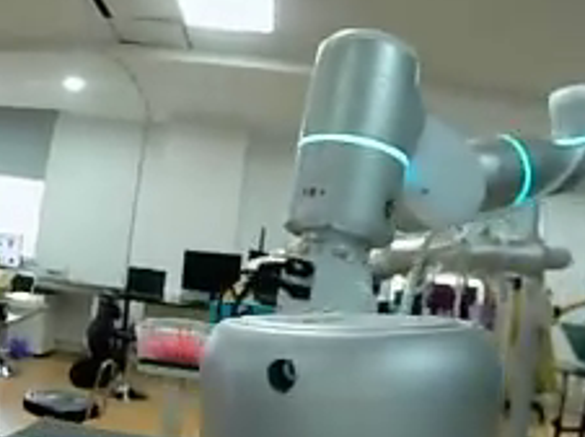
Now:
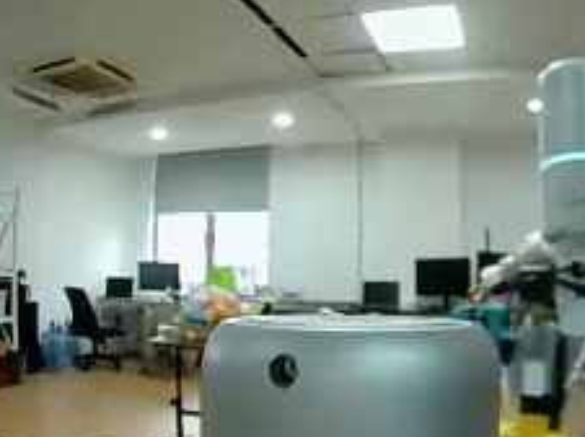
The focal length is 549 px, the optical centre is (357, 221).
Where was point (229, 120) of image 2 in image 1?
[21, 75]
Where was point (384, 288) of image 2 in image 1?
[150, 276]
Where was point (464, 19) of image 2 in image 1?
[278, 3]
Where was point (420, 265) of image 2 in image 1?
[189, 256]
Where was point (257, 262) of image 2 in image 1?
[26, 233]
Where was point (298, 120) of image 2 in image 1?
[90, 87]
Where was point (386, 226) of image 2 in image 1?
[160, 212]
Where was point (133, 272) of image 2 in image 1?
out of view
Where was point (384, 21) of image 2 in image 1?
out of view
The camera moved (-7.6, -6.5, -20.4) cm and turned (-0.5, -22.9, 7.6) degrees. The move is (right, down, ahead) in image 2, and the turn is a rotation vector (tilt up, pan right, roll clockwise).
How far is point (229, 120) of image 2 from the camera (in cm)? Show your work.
In image 1: (21, 75)
Lens distortion: too large to triangulate
Depth by eye: about 501.0 cm
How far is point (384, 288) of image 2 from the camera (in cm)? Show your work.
In image 1: (150, 276)
Lens distortion: too large to triangulate
Depth by eye: about 492.1 cm
